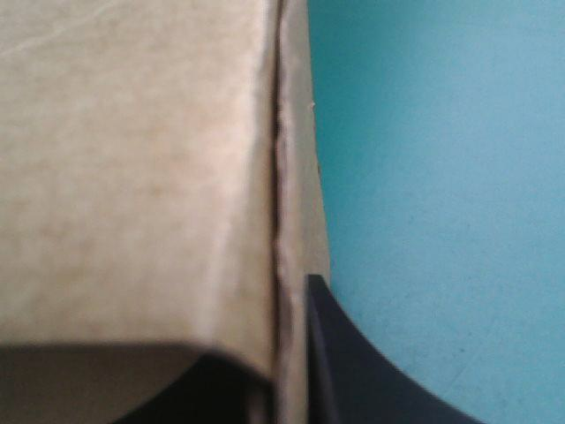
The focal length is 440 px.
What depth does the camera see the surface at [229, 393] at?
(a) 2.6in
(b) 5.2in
a
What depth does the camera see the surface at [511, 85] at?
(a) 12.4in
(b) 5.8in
a
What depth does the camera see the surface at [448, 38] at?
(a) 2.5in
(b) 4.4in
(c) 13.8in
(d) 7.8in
c
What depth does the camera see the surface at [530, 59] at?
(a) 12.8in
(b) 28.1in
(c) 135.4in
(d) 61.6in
a
